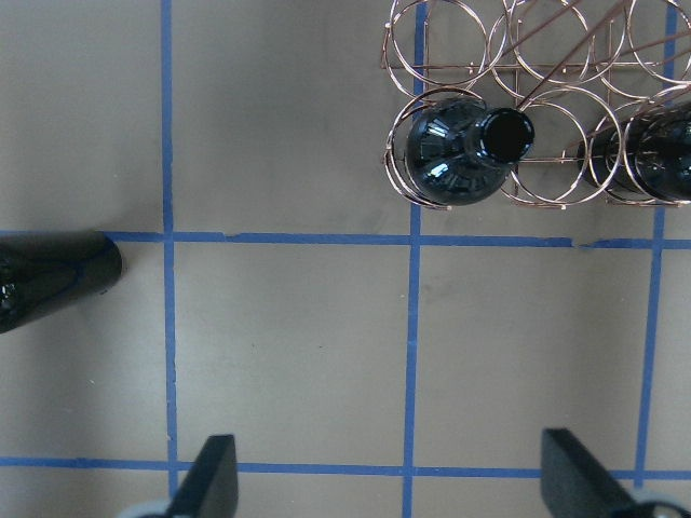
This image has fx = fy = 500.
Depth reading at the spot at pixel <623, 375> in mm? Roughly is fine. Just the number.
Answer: 505
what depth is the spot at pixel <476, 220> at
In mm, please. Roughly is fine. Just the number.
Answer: 491
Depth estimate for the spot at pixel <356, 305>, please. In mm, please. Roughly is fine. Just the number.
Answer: 502
